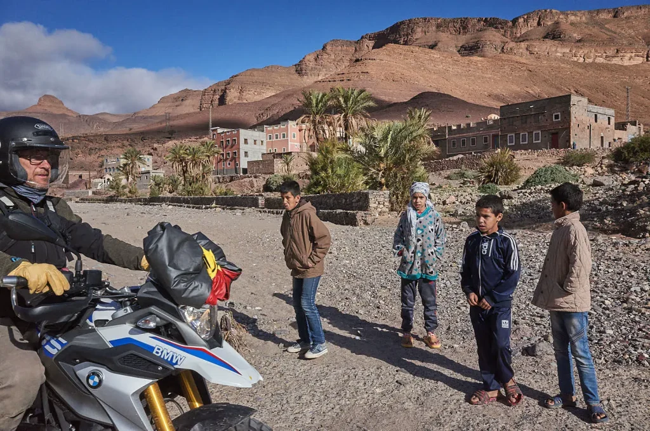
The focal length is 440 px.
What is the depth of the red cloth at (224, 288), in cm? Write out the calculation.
Edge pixels: (239, 268), (206, 303)
Actual size ≈ 21.2 cm
Apparent size = √((239 − 206)² + (303 − 268)²) = 48 px
Depth = focal length × actual size ÷ apparent size = 440 × 21.2 ÷ 48 = 194.3 cm
